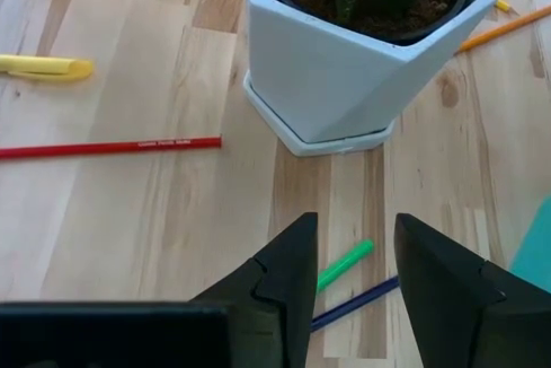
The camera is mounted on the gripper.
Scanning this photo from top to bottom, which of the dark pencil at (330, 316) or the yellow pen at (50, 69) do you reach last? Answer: The dark pencil.
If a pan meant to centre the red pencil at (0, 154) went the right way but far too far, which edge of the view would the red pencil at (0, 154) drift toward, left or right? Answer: Right.
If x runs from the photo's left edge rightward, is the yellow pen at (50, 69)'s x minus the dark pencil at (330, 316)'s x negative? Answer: Yes.
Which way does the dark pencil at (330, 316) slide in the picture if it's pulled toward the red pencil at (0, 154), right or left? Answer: Left.
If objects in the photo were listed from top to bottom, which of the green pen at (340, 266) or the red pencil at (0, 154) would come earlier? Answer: The red pencil.
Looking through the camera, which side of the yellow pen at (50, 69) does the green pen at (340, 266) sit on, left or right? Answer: Right.
